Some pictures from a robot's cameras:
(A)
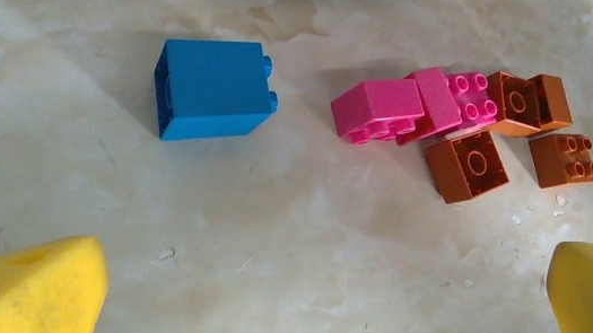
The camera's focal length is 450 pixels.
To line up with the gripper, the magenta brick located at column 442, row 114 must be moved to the left in this image.
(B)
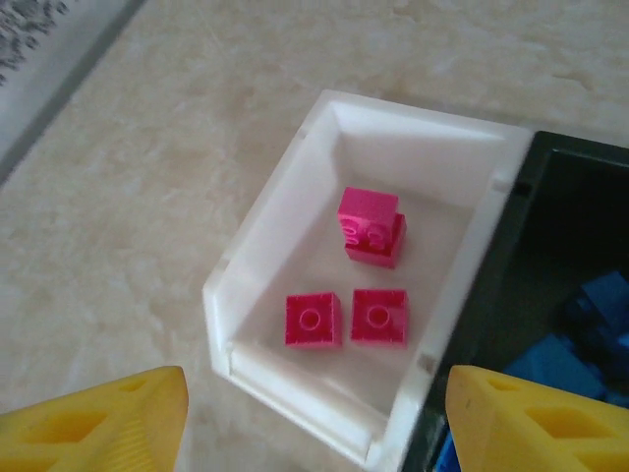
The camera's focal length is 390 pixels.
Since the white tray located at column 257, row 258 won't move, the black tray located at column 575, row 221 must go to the left in the image to meet it.
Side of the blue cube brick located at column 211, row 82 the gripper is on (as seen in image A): right
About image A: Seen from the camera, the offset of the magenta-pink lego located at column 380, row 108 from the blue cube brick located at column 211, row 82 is 2.7 inches right, 0.4 inches down and 1.3 inches forward.
